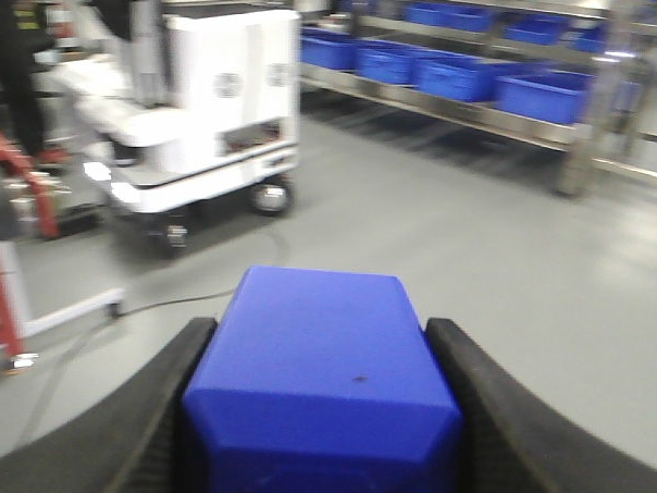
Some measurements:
What's the depth to the blue plastic box at (321, 372)? Answer in meters.
About 0.10m

What's the depth to the metal shelf at (520, 125)? Answer in meters.
About 2.47m

What's the depth to point (409, 250)? Answer in meters.
About 2.10m

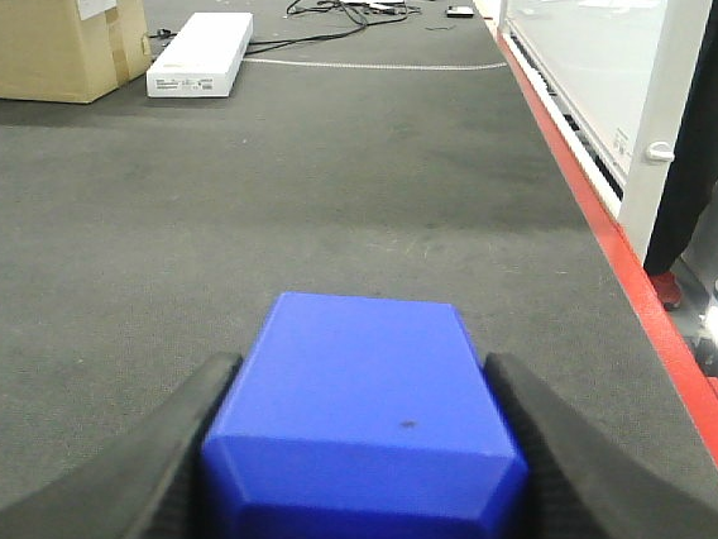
What's the depth to point (261, 157)? Answer in meters.
About 0.88m

What's the depth to the conveyor at (343, 175)? Answer in meters.
About 0.83m

What's the depth to point (647, 300)? Answer in meters.
About 0.58m

